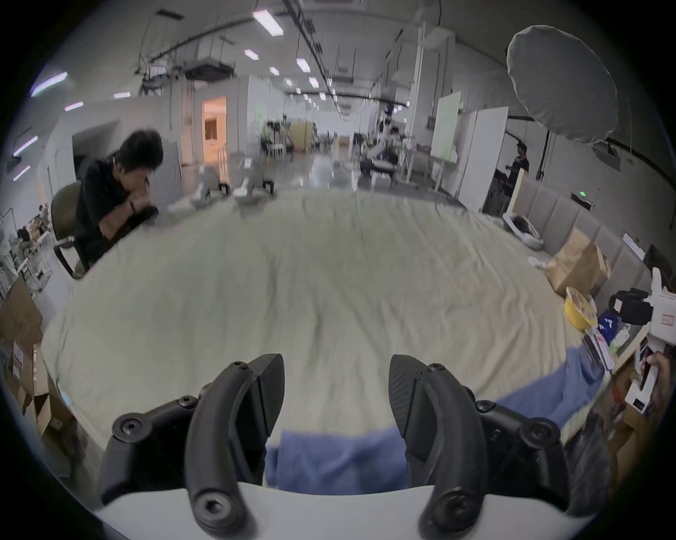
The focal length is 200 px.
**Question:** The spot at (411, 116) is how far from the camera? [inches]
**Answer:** 162.7 in

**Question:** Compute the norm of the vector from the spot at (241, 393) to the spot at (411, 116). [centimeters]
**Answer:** 623.8 cm

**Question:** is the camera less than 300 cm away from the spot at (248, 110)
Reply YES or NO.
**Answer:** NO

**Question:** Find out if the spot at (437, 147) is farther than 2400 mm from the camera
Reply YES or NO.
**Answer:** YES

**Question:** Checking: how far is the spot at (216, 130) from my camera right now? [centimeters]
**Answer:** 465.7 cm

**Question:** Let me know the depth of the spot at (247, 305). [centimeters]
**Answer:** 32.2 cm

